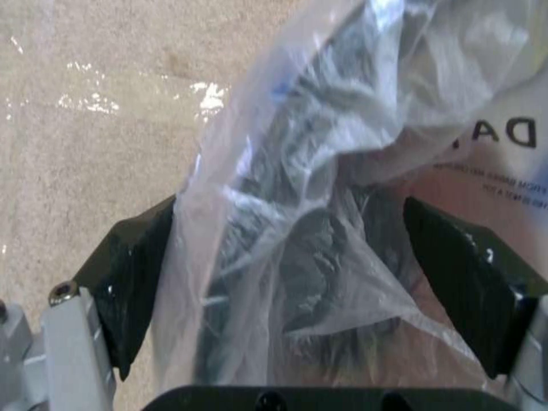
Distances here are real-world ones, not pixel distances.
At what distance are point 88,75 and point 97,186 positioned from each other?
106 millimetres

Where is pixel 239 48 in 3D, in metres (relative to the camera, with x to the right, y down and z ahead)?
(-0.042, -0.147, 0.350)

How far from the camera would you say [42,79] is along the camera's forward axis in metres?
0.344

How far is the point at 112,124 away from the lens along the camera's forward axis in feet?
1.133

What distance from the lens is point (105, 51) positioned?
34.8 centimetres

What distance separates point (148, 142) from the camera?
346 millimetres

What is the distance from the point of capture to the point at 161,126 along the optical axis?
1.139ft

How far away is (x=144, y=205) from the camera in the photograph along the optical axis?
343 millimetres

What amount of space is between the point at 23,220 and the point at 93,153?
10.0 cm

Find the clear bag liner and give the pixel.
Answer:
[319, 229]

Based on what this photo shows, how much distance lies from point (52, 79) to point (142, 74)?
0.365 ft

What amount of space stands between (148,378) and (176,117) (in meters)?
0.240

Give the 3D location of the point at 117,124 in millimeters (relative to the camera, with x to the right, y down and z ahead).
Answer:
(-193, -76, 346)

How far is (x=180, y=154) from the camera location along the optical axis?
0.347 m

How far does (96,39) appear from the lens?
1.143ft
